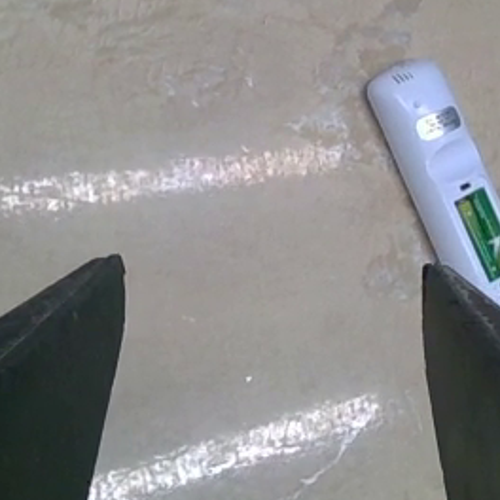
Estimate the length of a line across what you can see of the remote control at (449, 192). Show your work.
Actual size ≈ 4.1 cm
Edges: (416, 207), (487, 175)
Size in the image = √((487 − 416)² + (207 − 175)²) = 78 px
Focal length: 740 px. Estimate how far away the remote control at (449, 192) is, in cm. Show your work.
Distance = focal length × actual size / size in the image = 740 × 4.1 / 78 = 38.9 cm
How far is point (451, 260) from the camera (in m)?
0.375
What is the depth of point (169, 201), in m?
0.332
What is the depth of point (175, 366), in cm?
31.9
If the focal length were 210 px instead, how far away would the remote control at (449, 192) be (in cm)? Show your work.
Distance = focal length × actual size / size in the image = 210 × 4.1 / 78 = 11.0 cm
